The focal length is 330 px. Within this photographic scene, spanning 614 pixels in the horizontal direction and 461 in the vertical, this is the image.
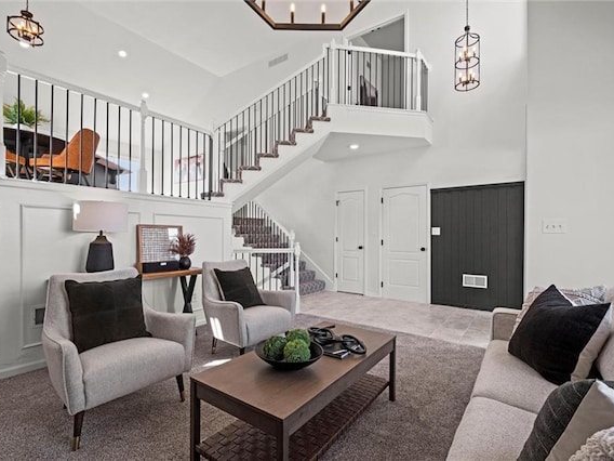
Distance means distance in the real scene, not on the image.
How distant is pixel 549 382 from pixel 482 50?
515 cm

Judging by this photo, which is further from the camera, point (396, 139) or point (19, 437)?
point (396, 139)

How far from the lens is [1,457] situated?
1672 millimetres

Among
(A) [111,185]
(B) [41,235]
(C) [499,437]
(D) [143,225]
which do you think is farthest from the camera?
(A) [111,185]

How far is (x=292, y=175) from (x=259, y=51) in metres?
2.78

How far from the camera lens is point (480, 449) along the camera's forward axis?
1.08 m

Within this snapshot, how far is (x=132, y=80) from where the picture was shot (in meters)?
6.72

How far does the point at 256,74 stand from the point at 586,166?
259 inches

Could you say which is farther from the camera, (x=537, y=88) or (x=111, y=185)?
(x=111, y=185)

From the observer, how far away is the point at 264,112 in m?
6.97

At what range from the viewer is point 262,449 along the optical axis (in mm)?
1537

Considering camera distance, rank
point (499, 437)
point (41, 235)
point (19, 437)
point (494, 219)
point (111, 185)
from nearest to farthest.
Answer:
point (499, 437) → point (19, 437) → point (41, 235) → point (494, 219) → point (111, 185)

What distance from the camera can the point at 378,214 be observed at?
19.8 ft

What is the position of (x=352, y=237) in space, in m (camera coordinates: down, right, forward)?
(0.14, 0.90, 6.38)

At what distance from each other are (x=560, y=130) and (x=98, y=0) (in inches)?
266

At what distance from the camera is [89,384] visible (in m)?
1.77

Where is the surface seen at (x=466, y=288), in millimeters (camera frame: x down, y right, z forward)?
(907, 2506, 5106)

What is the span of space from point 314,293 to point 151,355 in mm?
4428

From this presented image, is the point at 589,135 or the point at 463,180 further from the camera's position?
the point at 463,180

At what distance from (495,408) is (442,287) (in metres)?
4.24

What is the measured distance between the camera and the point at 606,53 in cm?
284

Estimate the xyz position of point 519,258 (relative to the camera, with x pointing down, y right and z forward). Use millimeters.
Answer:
(392, 3026, 4616)

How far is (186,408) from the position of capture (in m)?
2.14
